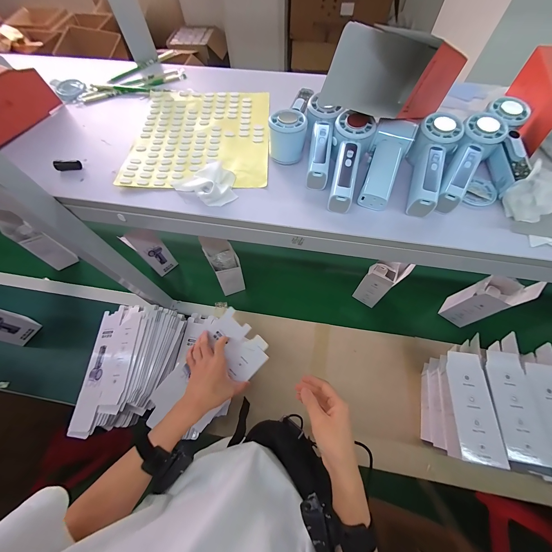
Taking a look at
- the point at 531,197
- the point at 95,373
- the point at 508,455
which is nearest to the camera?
the point at 531,197

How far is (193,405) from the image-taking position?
44.2cm

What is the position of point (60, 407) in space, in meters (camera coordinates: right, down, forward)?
(-0.703, 0.430, 0.799)

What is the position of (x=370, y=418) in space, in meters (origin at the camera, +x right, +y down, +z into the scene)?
(0.264, 0.398, 0.685)

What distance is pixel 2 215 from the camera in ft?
2.377

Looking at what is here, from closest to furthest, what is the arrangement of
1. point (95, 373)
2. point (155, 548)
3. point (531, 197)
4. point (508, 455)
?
point (155, 548)
point (531, 197)
point (508, 455)
point (95, 373)

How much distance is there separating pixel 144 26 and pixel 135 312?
2.141 ft

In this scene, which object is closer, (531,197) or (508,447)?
(531,197)

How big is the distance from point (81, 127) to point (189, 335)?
51.6 centimetres

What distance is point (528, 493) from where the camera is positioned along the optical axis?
58.4cm

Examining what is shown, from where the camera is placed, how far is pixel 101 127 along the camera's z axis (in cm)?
45.6

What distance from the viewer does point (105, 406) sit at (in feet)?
1.908

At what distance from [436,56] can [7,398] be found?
116.7 centimetres

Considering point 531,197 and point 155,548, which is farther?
point 531,197

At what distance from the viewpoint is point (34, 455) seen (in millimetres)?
780

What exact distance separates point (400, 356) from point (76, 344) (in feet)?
3.175

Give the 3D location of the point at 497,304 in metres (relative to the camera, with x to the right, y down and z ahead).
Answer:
(0.548, 0.069, 0.605)

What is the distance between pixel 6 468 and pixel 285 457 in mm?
867

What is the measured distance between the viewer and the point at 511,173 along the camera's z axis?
346mm

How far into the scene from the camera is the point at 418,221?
1.189ft

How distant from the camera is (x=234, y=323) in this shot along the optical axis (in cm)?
54.9

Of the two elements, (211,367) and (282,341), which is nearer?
(211,367)

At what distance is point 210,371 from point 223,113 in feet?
1.628
